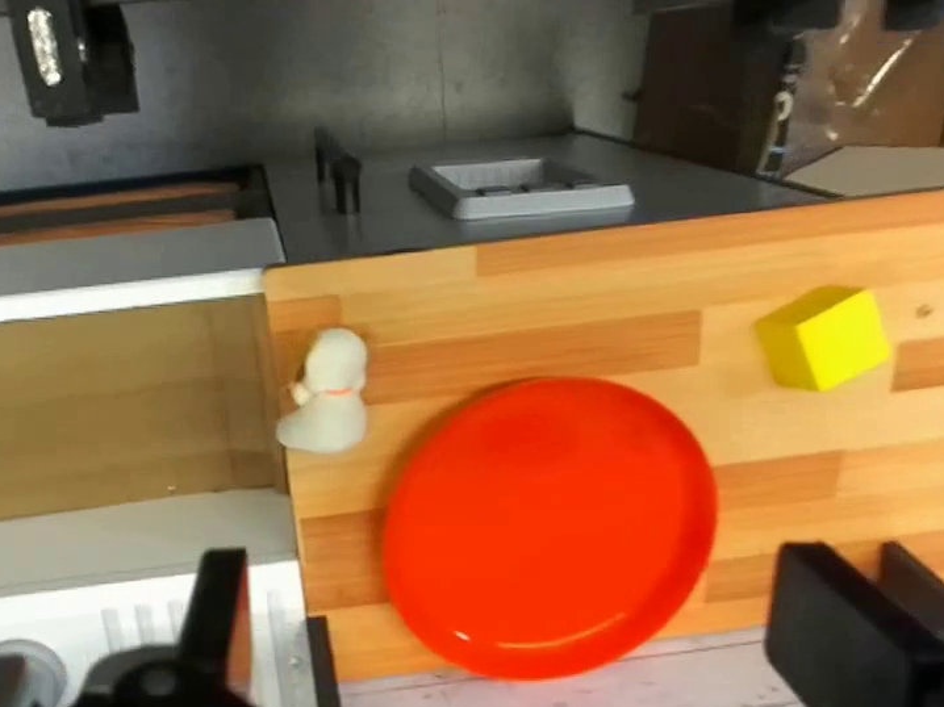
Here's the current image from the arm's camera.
Where in the image do you see a yellow block, and how far from the camera (in inches)? If it isn't there, say "not visible".
(x=825, y=337), 18 in
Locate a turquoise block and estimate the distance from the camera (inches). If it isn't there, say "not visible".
not visible
Give a pixel on the counter, and its distance along the optical axis in inches. If it isn't there, say "not visible".
(x=562, y=284), 19 in
Point to an orange plate. If it isn't there, say "not visible".
(x=547, y=524)
At which pixel can you see the plush toy, and how far away, in inches? If it isn't there, say "not visible".
(x=330, y=394), 18 in
